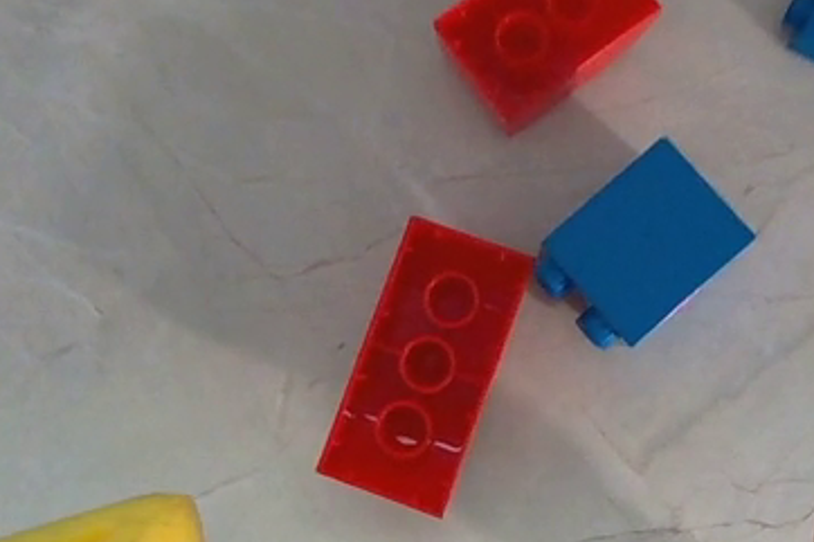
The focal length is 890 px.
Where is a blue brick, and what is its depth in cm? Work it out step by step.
Pixel: (657, 230)
Opposite edges: (583, 298), (709, 186)
Span in pixels = √((709 − 583)² + (298 − 186)²) = 169 px
Actual span ≈ 3.9 cm
Depth = focal length × actual span / span in pixels = 890 × 3.9 / 169 = 20.5 cm
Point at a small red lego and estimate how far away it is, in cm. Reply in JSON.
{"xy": [538, 32], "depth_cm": 21.7}
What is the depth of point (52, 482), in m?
0.226
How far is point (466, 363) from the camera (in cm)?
20.7
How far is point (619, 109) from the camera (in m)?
0.237
